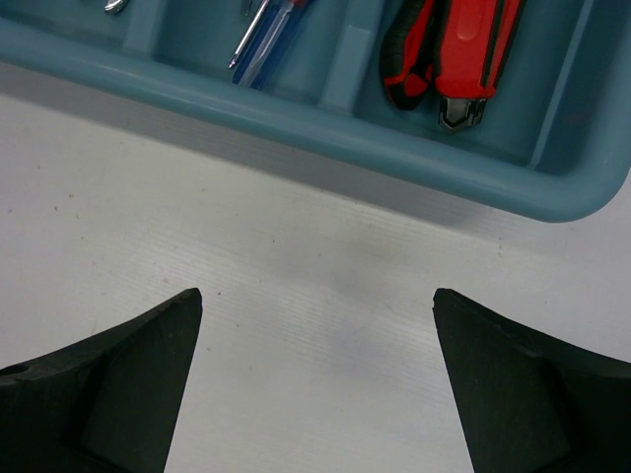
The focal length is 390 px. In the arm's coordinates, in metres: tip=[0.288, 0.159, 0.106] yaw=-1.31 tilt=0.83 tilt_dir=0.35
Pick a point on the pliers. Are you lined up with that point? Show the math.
Pliers: pixel (463, 44)
Where the gripper would land if it went straight down: (333, 269)
Offset right in the image ≈ 0.076 m
Offset up in the image ≈ 0.131 m
Image right, in the arm's axes = (cos(yaw), sin(yaw)) = (cos(-1.31), sin(-1.31)) = (0.258, -0.966)
Image up, in the arm's axes = (-sin(yaw), cos(yaw)) = (0.966, 0.258)
Move = offset right · image right + offset up · image up = 0.076 · (0.258, -0.966) + 0.131 · (0.966, 0.258) = (0.146, -0.040) m
Target = tip + move = (0.288, 0.159) + (0.146, -0.040) = (0.434, 0.119) m
Distance to move = √(0.146² + (-0.040)²) = 0.151 m
Lined up (within 0.02 m)? 0.151 ≥ 0.02, so no
